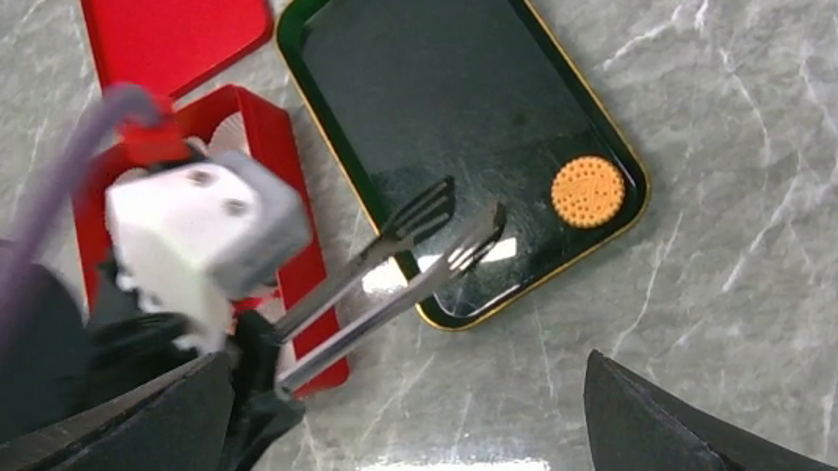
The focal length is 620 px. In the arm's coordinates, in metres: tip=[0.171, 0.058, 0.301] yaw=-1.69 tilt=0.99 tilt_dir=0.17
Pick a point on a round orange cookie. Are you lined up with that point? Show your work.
Round orange cookie: at (589, 188)
Where the gripper would land if lowered straight down: (592, 342)
Offset right in the picture ≈ 0.001 m
Offset up in the picture ≈ 0.104 m
Picture right, in the arm's axes = (cos(yaw), sin(yaw)) = (cos(-1.69), sin(-1.69)) = (-0.119, -0.993)
Picture up, in the arm's axes = (-sin(yaw), cos(yaw)) = (0.993, -0.119)
Move = offset right * picture right + offset up * picture up = 0.001 * (-0.119, -0.993) + 0.104 * (0.993, -0.119) = (0.103, -0.013) m
Goal = tip + move = (0.171, 0.058) + (0.103, -0.013) = (0.274, 0.045) m
Length of the move = sqrt(0.103^2 + (-0.013)^2) = 0.104 m
Lined up (within 0.02 m)? 0.104 >= 0.02, so no
